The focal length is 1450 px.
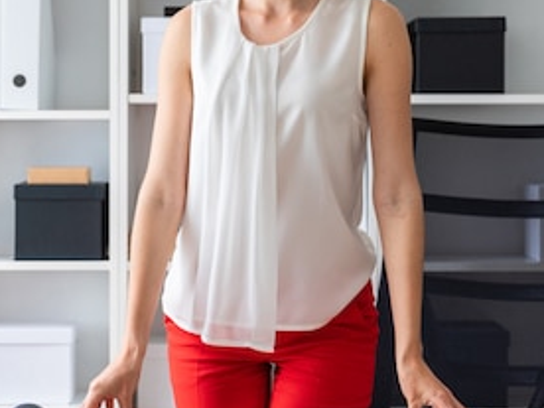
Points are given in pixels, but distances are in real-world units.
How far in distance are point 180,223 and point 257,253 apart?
5.4 inches

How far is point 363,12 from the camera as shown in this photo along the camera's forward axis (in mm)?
2214

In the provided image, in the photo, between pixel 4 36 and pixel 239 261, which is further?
pixel 4 36

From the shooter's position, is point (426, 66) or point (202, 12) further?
point (426, 66)

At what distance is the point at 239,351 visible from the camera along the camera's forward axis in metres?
2.18

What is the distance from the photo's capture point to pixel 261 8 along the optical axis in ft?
7.39

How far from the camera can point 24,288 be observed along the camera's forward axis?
148 inches

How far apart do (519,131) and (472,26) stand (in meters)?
0.71

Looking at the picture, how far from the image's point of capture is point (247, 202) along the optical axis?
2.17 m

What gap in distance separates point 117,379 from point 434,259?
1018 millimetres

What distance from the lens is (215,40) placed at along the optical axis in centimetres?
222

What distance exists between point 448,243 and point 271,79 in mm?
841

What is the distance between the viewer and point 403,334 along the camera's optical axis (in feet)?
7.08

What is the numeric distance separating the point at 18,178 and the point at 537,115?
4.41 ft

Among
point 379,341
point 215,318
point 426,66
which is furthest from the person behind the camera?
point 426,66

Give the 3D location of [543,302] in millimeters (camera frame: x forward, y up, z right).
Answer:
(2706, -183, 504)

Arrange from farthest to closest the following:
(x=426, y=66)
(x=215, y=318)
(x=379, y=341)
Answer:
1. (x=426, y=66)
2. (x=379, y=341)
3. (x=215, y=318)

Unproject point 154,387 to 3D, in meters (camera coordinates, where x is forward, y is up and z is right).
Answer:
(3.47, -0.44, -0.28)

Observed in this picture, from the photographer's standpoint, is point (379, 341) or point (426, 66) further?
point (426, 66)

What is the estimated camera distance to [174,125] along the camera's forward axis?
222 centimetres

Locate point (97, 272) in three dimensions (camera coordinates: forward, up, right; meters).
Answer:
(3.73, -0.18, -0.45)

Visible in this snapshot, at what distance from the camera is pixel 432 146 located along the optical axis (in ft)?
9.19

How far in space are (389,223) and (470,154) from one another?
2.06 feet
